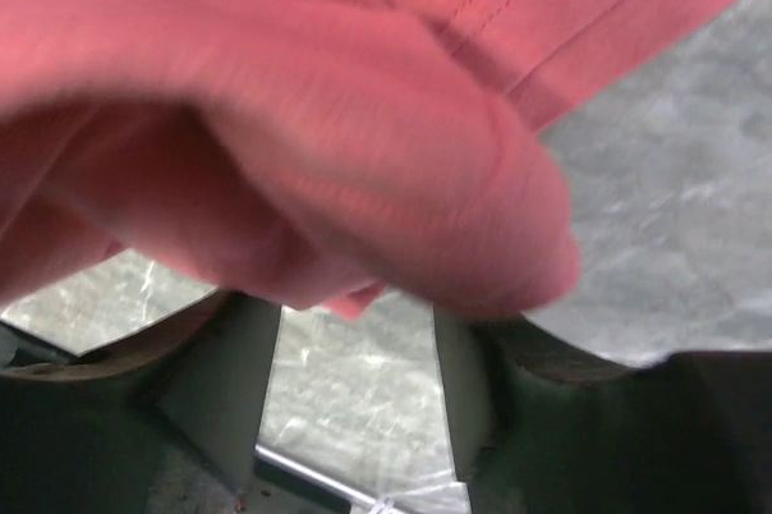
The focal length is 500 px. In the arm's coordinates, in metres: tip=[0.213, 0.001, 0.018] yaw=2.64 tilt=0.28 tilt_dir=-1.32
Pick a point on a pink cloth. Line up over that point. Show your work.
Pink cloth: pixel (288, 99)
Going straight down, the gripper lands at: (362, 244)
Offset right in the picture ≈ 0.001 m
Offset up in the picture ≈ 0.073 m
Picture right, in the arm's axes = (cos(yaw), sin(yaw)) = (cos(2.64), sin(2.64)) = (-0.877, 0.481)
Picture up, in the arm's axes = (-sin(yaw), cos(yaw)) = (-0.481, -0.877)
Move = offset right × picture right + offset up × picture up = 0.001 × (-0.877, 0.481) + 0.073 × (-0.481, -0.877) = (-0.036, -0.064) m
Target = tip + move = (0.213, 0.001) + (-0.036, -0.064) = (0.177, -0.063) m
Length of the move = √((-0.036)² + (-0.064)²) = 0.073 m
Lined up before moving (within 0.02 m)? 0.073 ≥ 0.02, so no
